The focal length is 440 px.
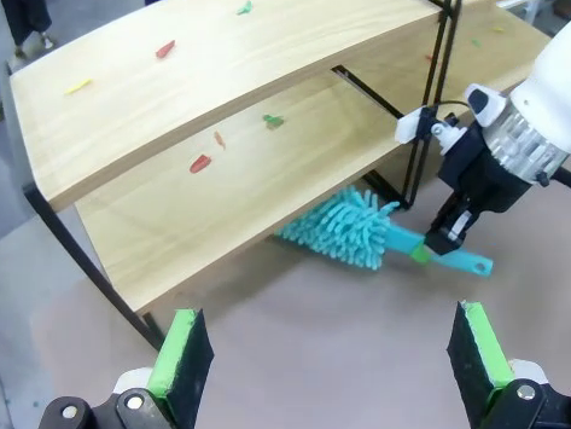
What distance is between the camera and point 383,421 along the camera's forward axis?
0.485 m

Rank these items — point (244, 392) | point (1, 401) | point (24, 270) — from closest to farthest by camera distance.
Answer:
point (244, 392) < point (1, 401) < point (24, 270)

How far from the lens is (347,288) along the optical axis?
58.9 cm

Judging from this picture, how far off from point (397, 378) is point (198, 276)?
0.280m

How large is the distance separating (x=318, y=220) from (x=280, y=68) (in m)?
0.265

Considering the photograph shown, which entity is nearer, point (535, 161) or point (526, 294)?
point (535, 161)

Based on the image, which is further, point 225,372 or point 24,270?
point 24,270

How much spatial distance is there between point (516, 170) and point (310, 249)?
12.53 inches

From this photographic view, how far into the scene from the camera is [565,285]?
0.561 meters

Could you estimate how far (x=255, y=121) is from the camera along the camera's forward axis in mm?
555

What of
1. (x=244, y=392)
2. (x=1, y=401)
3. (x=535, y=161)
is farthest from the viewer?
(x=1, y=401)

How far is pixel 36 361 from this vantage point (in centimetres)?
141.3

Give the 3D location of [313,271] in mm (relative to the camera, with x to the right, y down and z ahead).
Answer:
(38, 79, 607)

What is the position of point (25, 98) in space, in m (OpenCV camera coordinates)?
(-0.233, -0.100, 0.334)

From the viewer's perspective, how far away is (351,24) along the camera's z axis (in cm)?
36.2

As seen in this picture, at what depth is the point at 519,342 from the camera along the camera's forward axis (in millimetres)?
523

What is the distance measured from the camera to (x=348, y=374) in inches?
20.58

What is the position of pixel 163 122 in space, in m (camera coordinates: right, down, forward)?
(-0.089, -0.065, 0.303)

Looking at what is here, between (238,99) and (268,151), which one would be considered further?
(268,151)

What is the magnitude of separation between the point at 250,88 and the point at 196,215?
196 millimetres

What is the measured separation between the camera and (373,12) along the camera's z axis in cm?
37.6

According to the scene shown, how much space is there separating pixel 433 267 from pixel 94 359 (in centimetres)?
49.4

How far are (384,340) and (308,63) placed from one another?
0.371 m
